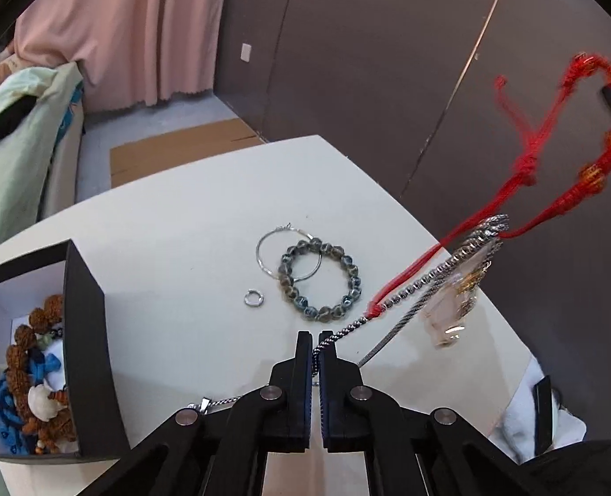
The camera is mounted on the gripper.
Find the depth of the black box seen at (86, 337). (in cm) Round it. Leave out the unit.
10
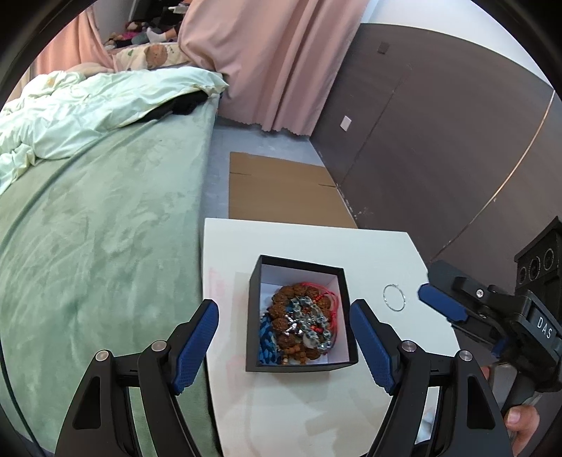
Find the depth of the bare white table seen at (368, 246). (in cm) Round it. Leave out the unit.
39
